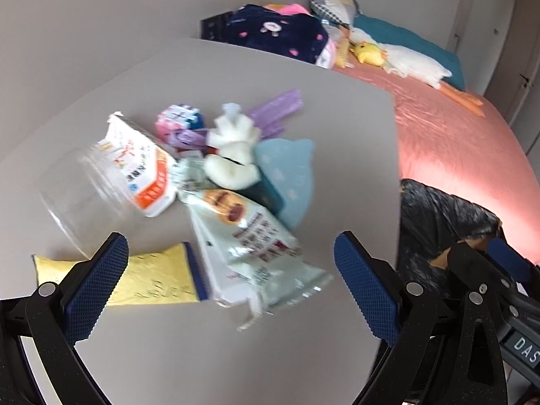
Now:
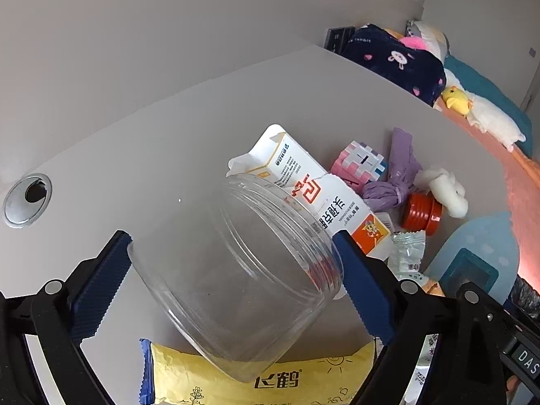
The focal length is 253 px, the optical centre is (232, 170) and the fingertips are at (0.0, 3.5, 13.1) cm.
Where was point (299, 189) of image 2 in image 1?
[126, 149]
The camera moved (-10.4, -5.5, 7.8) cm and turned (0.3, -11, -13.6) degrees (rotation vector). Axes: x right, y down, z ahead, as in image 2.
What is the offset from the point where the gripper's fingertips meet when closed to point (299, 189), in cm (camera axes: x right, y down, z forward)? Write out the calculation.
Match in image 1: (126, 149)
Lens distortion: too large to triangulate
Depth ≈ 18.6 cm
Right of the camera = (x − centre x) × depth / focal length = (299 − 232) × 18.6 / 253 = 4.9 cm
Down from the camera = (y − centre y) × depth / focal length = (189 − 170) × 18.6 / 253 = 1.4 cm
From the fingertips = (right, down, depth) − fingertips = (4.9, 1.4, 18.6) − (0.0, 3.5, 13.1) = (4.9, -2.1, 5.5) cm
Between the fingers? no
